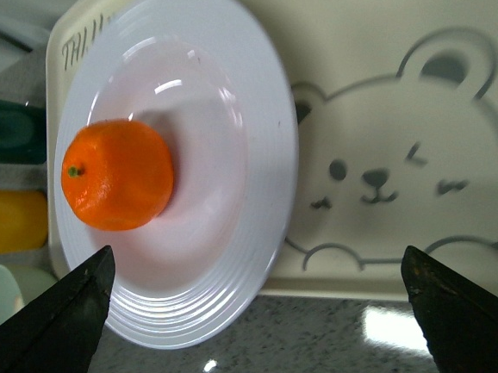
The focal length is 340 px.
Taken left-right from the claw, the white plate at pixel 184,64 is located 34 mm left.
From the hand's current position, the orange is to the left.
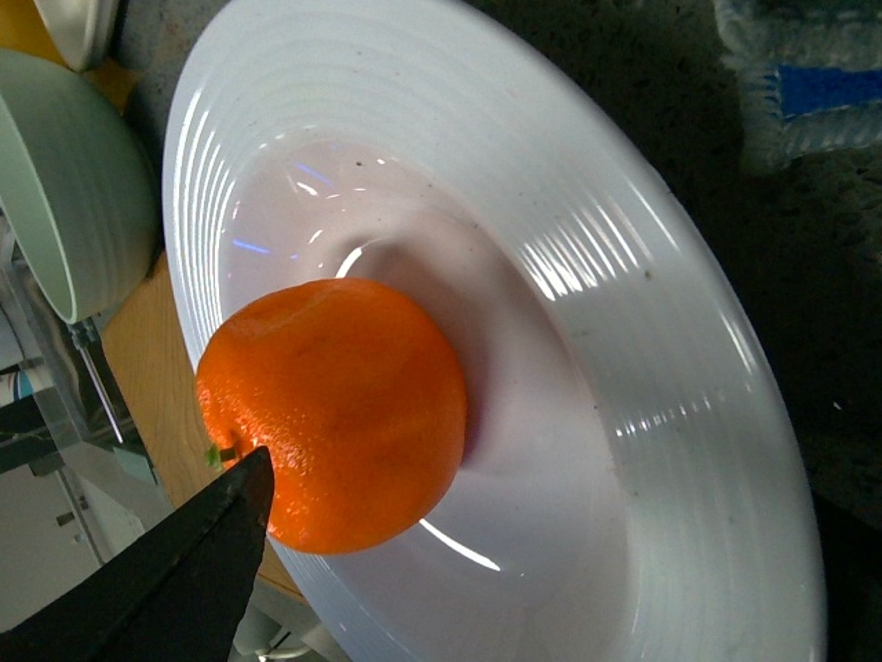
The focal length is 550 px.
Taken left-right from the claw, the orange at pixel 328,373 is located 33 mm left.
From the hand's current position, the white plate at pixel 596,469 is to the right.
